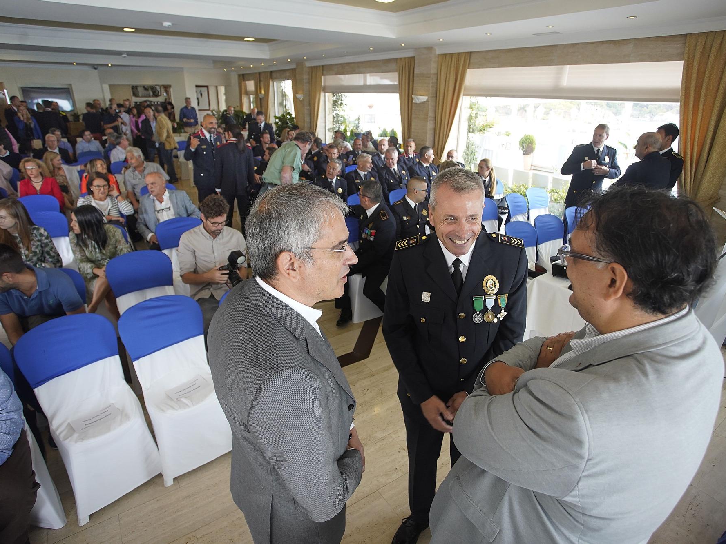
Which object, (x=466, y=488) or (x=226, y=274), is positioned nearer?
(x=466, y=488)

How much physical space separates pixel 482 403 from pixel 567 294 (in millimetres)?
2640

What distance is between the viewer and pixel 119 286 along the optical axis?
343cm

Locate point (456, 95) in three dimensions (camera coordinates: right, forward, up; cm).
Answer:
(207, 875, 388)

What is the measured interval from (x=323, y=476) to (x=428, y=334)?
89cm

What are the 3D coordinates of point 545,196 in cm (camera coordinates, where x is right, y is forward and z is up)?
(302, 652, 124)

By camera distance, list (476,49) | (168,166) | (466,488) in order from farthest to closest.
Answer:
(168,166) > (476,49) > (466,488)

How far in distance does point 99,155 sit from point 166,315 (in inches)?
296

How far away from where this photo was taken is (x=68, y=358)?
238 centimetres

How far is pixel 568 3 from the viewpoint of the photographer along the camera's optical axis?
490 centimetres

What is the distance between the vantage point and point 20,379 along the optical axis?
2402mm

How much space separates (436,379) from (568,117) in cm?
722

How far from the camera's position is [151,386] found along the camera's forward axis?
8.71 feet

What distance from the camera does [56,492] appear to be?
2379 millimetres

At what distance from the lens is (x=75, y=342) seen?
7.89ft

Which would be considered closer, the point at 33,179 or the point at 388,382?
the point at 388,382

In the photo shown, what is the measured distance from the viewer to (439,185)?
72.0 inches

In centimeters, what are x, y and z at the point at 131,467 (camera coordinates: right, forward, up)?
(-137, 243, -116)

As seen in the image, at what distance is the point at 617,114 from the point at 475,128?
3.15 m

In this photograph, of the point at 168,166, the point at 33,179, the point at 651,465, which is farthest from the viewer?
the point at 168,166

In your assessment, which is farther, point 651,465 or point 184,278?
point 184,278

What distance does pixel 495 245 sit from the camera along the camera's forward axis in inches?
73.4

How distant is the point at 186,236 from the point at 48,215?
2.29 meters
